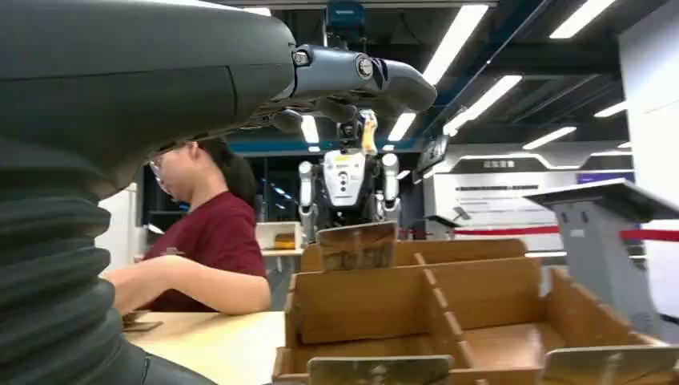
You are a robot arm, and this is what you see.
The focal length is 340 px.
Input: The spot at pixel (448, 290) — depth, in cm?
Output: 27.5
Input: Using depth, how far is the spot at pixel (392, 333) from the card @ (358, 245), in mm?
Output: 76
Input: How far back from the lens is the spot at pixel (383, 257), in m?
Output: 0.258
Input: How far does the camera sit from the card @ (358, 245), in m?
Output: 0.248
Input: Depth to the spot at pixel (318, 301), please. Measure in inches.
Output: 10.1
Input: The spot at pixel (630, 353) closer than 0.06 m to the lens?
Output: No.
